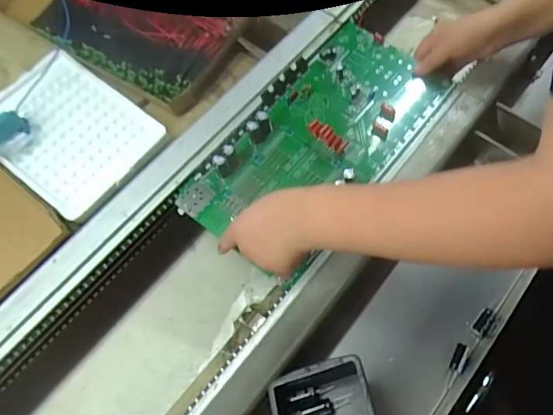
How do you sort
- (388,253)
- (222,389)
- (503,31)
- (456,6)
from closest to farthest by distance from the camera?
(388,253)
(222,389)
(503,31)
(456,6)

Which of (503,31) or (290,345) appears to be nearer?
(290,345)

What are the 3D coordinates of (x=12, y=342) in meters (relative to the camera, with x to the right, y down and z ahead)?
(-0.276, 0.143, 0.500)

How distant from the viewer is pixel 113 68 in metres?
0.608

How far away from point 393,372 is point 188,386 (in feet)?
0.839

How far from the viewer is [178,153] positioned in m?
0.563

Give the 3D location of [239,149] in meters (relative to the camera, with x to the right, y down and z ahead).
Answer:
(-0.045, -0.073, 0.576)

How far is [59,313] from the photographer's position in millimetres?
525

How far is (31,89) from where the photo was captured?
609 millimetres

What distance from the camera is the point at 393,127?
22.01 inches

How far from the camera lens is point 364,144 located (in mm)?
558

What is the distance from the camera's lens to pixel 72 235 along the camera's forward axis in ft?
1.789

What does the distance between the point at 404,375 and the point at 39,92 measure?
1.908ft

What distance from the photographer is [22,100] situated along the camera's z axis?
0.599 metres

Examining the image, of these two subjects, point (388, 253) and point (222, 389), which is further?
point (222, 389)

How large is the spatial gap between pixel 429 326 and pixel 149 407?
0.362 m

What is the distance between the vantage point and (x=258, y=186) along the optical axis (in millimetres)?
549

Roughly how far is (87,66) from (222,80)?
0.173 m

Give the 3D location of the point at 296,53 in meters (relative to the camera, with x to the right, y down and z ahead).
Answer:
(0.027, -0.206, 0.603)

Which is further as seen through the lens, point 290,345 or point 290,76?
point 290,76

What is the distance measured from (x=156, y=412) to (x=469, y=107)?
1.798 ft

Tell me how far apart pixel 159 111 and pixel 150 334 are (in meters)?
0.292

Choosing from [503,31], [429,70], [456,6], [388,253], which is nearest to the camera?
[388,253]
